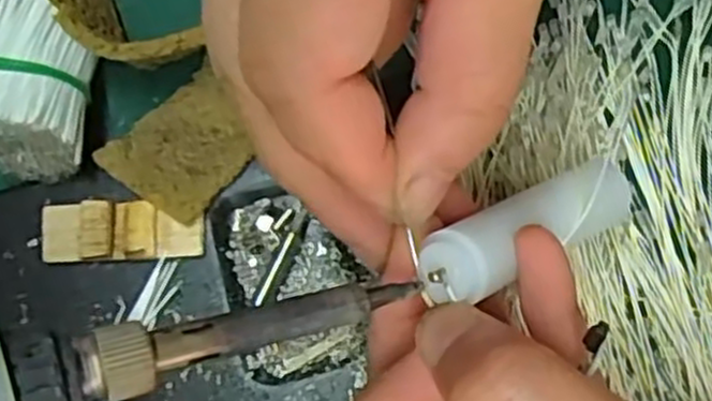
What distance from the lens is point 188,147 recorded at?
260 mm

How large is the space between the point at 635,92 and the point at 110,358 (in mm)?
192

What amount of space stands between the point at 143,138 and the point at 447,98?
0.14m

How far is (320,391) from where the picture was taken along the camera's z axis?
0.24m

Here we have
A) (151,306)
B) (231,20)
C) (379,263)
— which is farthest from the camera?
(151,306)

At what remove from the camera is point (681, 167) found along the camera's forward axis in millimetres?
259

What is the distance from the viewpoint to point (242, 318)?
15.0 centimetres

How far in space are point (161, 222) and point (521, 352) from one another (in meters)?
0.14

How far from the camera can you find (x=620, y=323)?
23.9 centimetres

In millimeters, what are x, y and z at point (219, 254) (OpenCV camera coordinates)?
(-42, 17, 257)

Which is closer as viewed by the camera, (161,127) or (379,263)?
(379,263)

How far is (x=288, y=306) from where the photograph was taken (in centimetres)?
15.5

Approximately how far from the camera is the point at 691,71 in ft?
0.87

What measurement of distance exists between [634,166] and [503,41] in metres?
0.12

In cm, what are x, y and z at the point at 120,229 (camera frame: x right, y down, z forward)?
(-7.3, 0.9, 25.7)

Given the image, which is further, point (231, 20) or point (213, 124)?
point (213, 124)

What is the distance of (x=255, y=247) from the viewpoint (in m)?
0.26

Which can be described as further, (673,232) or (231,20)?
(673,232)

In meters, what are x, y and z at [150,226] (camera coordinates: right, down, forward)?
(-0.063, 0.008, 0.256)

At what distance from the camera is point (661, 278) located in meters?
0.25

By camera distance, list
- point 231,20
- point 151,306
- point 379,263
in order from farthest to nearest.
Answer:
1. point 151,306
2. point 379,263
3. point 231,20

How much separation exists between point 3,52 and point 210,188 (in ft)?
0.24
